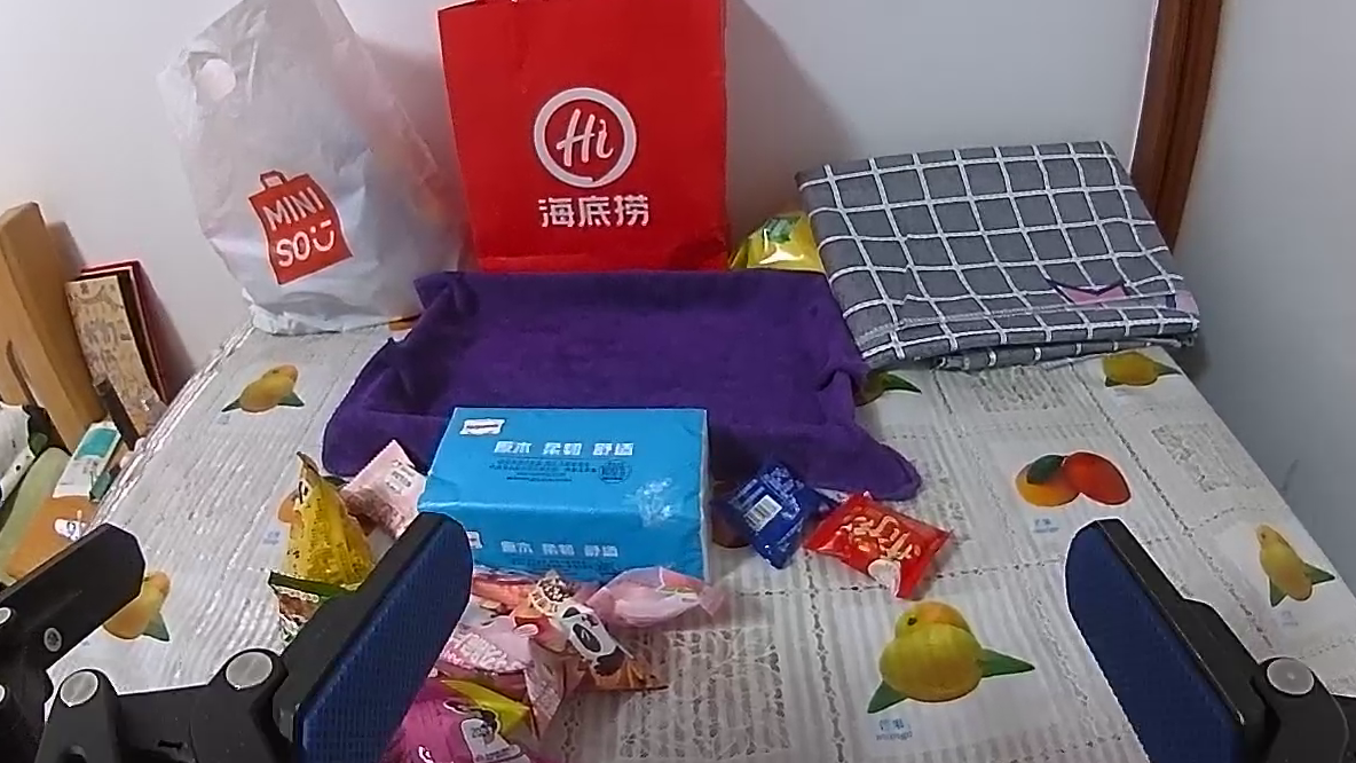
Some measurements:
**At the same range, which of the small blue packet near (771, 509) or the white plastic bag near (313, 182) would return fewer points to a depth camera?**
the small blue packet

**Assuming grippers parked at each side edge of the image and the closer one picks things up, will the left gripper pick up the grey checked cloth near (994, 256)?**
no

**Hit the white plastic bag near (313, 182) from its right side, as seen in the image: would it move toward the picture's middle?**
no

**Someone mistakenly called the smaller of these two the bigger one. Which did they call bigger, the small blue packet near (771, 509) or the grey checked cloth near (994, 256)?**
the small blue packet

